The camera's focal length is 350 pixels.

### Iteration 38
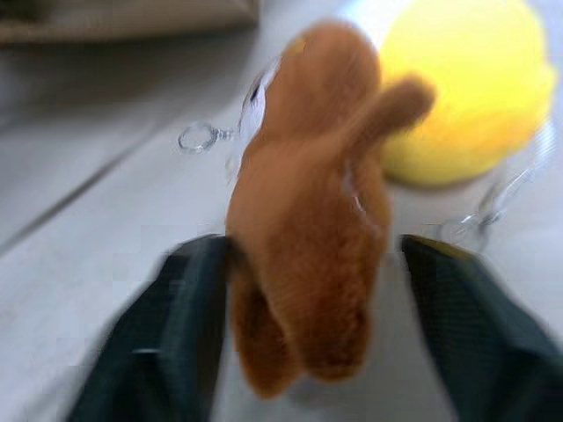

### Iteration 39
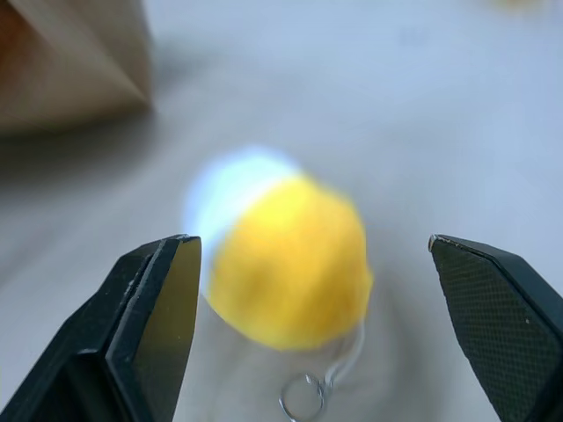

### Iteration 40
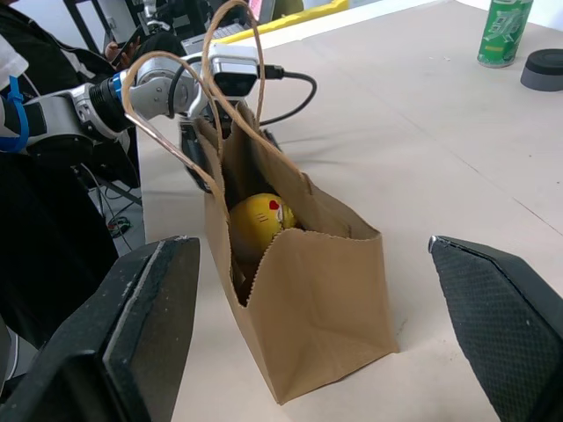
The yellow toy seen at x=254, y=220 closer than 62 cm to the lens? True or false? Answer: True.
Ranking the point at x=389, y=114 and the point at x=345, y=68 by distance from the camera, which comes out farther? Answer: The point at x=345, y=68.
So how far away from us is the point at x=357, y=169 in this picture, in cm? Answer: Around 41.2 cm.
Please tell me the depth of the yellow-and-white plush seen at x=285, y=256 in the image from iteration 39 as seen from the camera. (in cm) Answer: Around 11.0 cm.
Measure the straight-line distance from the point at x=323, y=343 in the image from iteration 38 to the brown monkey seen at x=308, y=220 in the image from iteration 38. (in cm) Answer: Around 2.5 cm.
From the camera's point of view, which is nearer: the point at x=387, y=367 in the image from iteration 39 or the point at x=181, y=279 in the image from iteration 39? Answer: The point at x=181, y=279 in the image from iteration 39.
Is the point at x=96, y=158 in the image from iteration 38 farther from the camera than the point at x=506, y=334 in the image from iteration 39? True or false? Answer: True.
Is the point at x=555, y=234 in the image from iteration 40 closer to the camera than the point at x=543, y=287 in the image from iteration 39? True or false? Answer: False.
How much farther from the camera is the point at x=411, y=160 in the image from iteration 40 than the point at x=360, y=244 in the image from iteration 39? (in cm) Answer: 28.6 cm.
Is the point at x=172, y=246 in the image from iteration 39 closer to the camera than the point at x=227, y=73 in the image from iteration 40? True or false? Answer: True.
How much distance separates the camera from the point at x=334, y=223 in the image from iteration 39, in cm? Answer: Around 11.7 cm.
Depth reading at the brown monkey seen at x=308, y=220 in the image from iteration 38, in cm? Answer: Around 7.2 cm.
